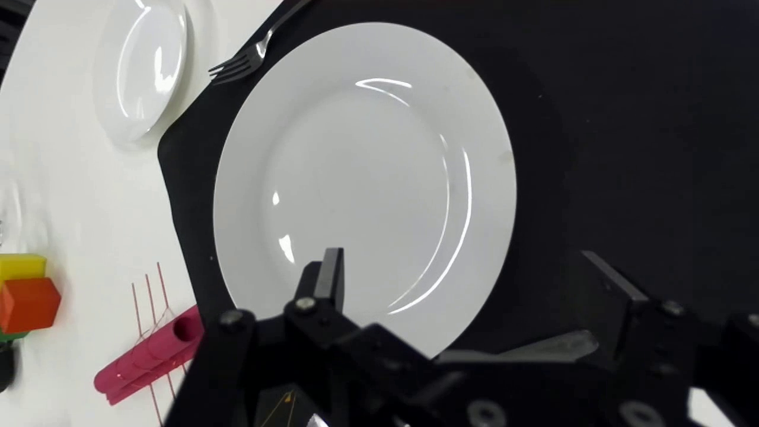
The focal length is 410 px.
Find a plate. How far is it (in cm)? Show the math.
Location: (367, 178)
Opposite edges: (346, 287), (402, 26)
Apparent size = sqrt((402 - 346)^2 + (287 - 26)^2) = 267 px
Actual size: about 18.1 cm
Depth = focal length * actual size / apparent size = 410 * 18.1 / 267 = 27.8 cm
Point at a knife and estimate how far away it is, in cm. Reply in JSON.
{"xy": [551, 349], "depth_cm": 22.5}
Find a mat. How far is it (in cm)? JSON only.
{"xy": [194, 150], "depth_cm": 40.5}
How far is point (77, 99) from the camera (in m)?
0.559
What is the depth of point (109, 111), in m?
0.486
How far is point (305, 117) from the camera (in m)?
0.318
